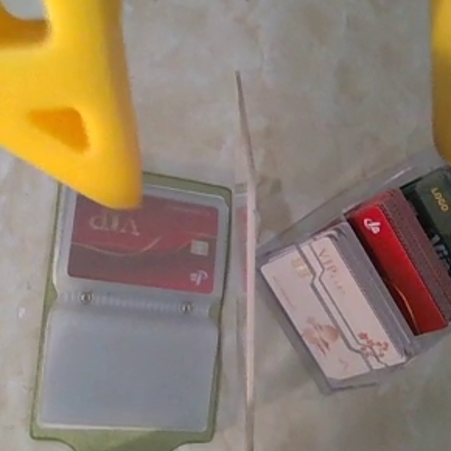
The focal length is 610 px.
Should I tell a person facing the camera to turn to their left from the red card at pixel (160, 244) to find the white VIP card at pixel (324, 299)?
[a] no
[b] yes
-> b
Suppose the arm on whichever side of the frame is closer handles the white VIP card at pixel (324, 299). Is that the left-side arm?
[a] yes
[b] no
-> b
